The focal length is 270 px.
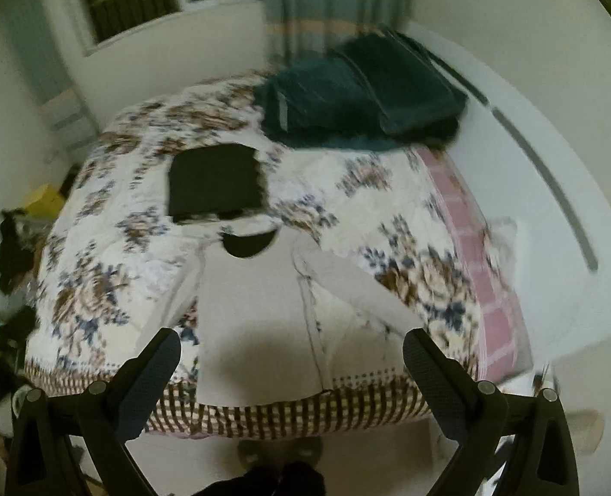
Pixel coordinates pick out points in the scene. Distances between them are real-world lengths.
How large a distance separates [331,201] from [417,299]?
1.165ft

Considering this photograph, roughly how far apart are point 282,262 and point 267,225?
0.399 ft

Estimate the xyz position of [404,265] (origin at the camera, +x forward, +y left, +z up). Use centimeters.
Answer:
(64.7, -25.3, -4.2)

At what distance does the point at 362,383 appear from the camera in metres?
0.51

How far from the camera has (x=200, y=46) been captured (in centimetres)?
125.5

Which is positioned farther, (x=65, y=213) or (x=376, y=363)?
(x=65, y=213)

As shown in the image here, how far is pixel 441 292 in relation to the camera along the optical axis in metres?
0.61

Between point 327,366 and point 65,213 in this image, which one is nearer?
point 327,366

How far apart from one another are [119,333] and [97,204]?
533mm

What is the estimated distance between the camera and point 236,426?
0.47m

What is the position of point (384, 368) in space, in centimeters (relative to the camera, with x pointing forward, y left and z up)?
(52.3, -17.7, -26.2)

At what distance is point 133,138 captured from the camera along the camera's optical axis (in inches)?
37.25

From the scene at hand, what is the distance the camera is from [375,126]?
0.91 metres

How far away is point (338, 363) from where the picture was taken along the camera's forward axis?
53.0cm

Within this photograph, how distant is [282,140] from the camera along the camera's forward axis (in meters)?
0.88

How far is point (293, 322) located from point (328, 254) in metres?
0.19

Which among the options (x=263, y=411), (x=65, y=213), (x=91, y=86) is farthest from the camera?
(x=91, y=86)

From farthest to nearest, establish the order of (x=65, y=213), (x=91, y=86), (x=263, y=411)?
(x=91, y=86)
(x=65, y=213)
(x=263, y=411)

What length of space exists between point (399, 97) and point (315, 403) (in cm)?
103.8

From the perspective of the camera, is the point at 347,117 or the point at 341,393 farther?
the point at 347,117

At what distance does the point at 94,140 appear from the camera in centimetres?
151.5

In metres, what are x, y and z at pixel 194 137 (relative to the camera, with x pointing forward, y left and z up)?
(0.907, 0.424, 0.433)

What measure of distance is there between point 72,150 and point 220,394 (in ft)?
7.51
